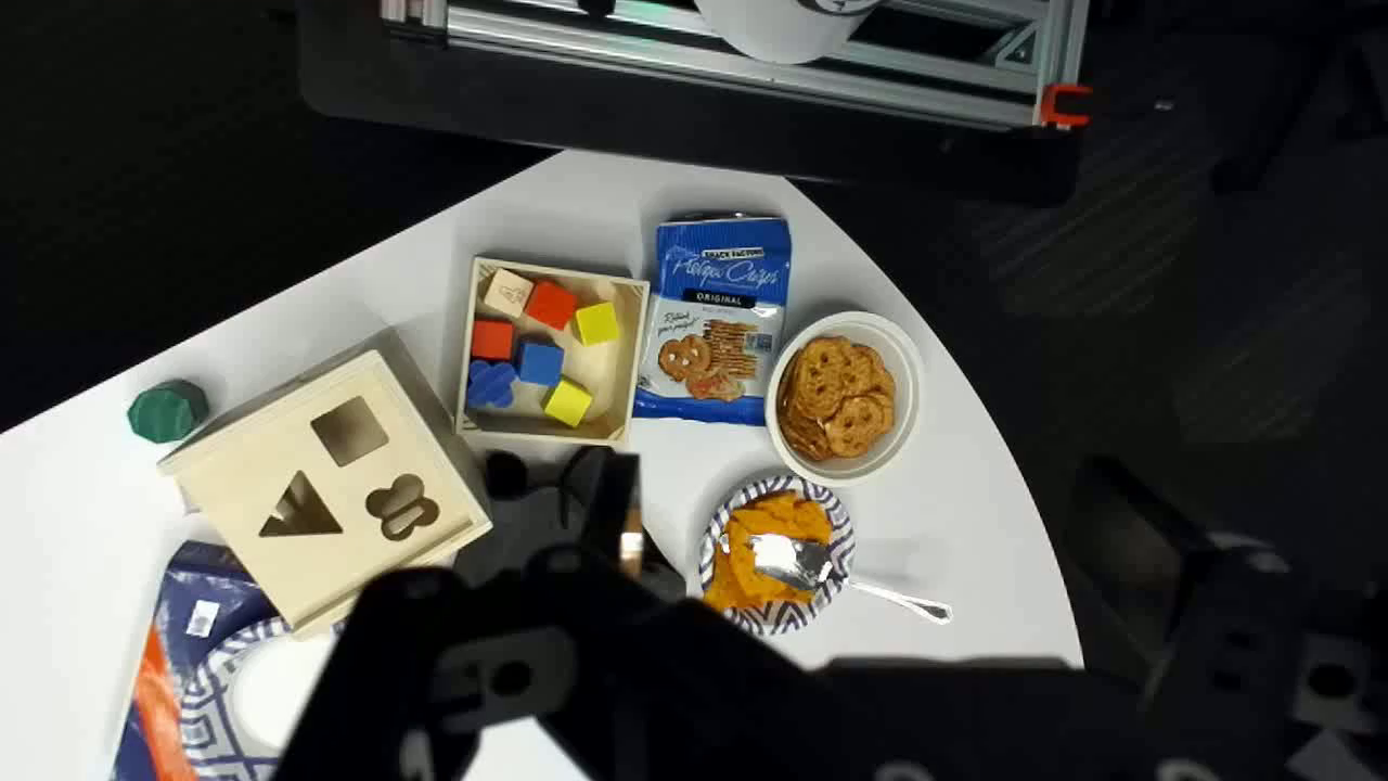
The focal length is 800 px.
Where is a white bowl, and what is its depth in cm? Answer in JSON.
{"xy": [911, 392], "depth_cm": 71.6}
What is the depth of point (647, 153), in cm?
60.9
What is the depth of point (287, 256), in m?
1.32
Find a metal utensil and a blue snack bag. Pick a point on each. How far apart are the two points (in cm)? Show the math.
Metal utensil: pixel (797, 560), depth ≈ 74.2 cm
Blue snack bag: pixel (716, 309), depth ≈ 67.4 cm
Offset across the image ≈ 23.9 cm
Depth offset = 74.2 − 67.4 = 6.8 cm
Distance = √(offset across the image² + depth offset²) = √(23.9² + 6.8²) = 24.8 cm
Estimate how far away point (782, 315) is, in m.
0.69
